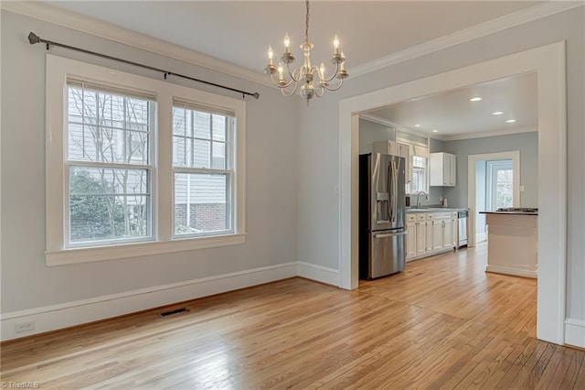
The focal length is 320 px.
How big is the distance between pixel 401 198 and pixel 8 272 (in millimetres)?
4929

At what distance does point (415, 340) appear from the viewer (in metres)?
2.81

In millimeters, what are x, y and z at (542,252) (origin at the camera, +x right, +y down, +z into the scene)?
(2102, 480, 2730)

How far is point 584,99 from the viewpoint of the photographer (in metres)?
2.55

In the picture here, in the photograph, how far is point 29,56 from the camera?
110 inches

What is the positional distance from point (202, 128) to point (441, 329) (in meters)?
3.37

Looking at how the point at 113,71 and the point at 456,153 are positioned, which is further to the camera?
the point at 456,153

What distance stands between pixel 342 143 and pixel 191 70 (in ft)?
6.78

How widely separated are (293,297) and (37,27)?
146 inches

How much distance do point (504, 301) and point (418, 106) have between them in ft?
10.3

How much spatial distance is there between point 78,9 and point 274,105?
8.10ft

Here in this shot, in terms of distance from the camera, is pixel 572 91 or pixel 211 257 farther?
pixel 211 257

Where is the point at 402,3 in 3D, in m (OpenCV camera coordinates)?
(0.91, -1.58, 2.68)

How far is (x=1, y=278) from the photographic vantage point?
267 centimetres

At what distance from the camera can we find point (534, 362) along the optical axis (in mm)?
2406

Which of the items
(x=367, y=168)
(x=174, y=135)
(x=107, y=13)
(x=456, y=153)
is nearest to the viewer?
(x=107, y=13)

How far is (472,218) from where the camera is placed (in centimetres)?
795

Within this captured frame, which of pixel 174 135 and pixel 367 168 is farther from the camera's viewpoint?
pixel 367 168

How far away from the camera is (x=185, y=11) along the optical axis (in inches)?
112

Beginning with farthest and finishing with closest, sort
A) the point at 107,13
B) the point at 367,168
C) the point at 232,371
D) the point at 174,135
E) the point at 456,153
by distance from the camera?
the point at 456,153 → the point at 367,168 → the point at 174,135 → the point at 107,13 → the point at 232,371

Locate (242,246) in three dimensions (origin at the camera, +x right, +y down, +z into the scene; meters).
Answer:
(-0.66, 0.69, 4.32)

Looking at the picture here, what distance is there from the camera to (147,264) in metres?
3.47

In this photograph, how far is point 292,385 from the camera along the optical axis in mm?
2105
